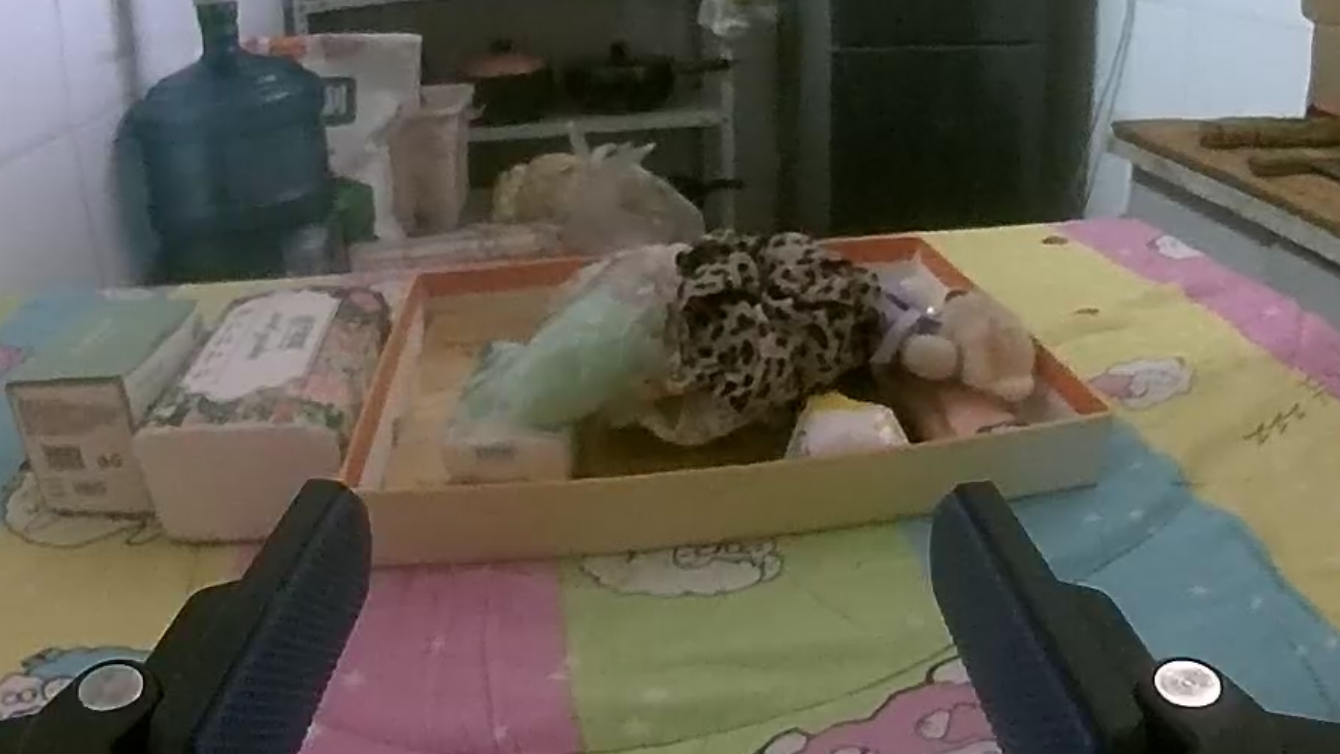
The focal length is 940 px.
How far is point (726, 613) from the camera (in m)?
0.296
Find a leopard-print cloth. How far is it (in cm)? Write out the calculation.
Pixel: (774, 319)
Endpoints: (670, 328), (880, 328)
Span in the image = 880 - 670 = 210 px
Physical span ~ 8.4 cm
Depth = focal length * physical span / span in the image = 940 * 8.4 / 210 = 37.6 cm
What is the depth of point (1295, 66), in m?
1.473
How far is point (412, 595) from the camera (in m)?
0.308
